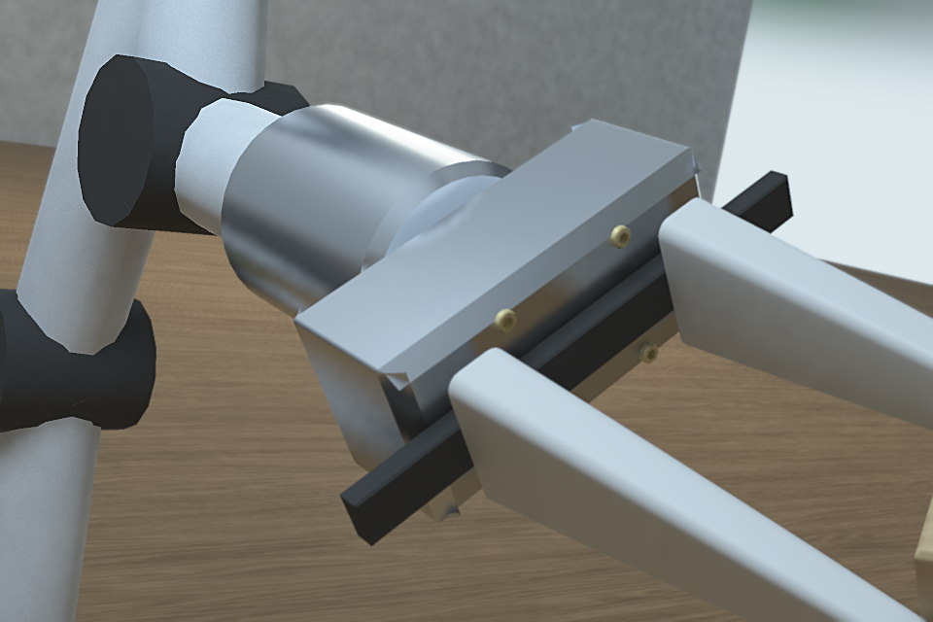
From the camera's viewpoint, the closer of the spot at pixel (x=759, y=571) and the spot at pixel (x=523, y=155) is the spot at pixel (x=759, y=571).
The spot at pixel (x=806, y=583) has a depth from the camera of 0.201 metres.
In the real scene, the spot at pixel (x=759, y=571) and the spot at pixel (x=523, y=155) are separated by 5.106 metres, point to point.
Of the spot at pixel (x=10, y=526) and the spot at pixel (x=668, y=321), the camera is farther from the spot at pixel (x=10, y=526).
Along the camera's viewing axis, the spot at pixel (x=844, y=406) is 1.791 metres out.
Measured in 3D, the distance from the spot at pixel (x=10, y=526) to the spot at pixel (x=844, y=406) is 1.488 metres.
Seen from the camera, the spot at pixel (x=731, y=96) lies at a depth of 5.900 metres.
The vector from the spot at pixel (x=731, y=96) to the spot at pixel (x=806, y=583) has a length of 5.909 metres.
